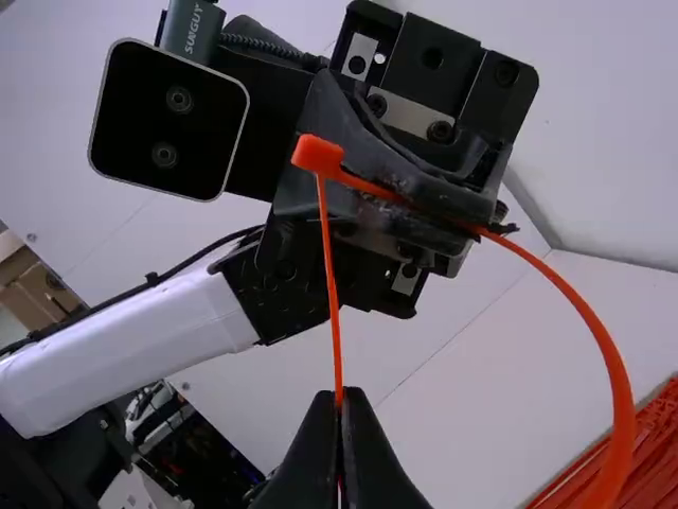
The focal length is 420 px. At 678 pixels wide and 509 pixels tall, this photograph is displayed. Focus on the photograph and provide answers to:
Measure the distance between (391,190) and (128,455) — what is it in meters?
0.362

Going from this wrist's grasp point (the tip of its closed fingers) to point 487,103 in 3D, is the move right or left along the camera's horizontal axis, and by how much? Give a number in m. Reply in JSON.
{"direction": "right", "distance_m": 0.046}

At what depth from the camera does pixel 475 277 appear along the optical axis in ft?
2.815

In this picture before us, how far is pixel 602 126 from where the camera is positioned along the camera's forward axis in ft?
1.871

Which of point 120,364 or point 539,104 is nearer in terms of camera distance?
point 120,364

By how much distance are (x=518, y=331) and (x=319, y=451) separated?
2.489 feet

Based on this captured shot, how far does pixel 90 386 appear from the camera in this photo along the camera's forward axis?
10.47 inches

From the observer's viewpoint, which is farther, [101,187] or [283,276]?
[101,187]

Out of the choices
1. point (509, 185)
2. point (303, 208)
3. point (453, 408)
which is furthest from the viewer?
point (509, 185)

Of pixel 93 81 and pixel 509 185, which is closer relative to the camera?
pixel 93 81

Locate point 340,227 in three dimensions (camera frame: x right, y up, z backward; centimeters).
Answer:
(0.0, 1.0, -13.3)

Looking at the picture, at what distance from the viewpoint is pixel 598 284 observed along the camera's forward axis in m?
0.701

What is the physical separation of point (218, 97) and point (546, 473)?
556 mm

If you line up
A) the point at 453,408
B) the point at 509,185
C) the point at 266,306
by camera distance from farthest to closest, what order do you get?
the point at 509,185
the point at 453,408
the point at 266,306

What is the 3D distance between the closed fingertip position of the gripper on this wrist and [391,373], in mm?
801

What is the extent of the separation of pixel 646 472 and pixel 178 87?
531mm

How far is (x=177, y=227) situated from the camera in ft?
2.523

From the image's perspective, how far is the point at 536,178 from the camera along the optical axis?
2.610 ft

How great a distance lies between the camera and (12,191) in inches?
28.62

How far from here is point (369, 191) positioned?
0.078 meters

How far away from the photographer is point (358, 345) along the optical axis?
0.846 meters

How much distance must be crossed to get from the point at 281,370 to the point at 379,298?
714mm

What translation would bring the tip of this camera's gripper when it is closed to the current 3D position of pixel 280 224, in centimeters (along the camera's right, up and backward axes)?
(-2.1, 4.7, -4.8)

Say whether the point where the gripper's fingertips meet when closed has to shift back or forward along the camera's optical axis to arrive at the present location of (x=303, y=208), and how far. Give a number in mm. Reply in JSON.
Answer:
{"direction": "forward", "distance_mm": 22}

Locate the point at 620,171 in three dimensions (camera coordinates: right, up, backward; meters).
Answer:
(0.407, 0.128, -0.599)

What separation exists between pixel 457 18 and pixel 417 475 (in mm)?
726

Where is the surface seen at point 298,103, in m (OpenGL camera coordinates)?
(-0.015, 0.057, -0.151)
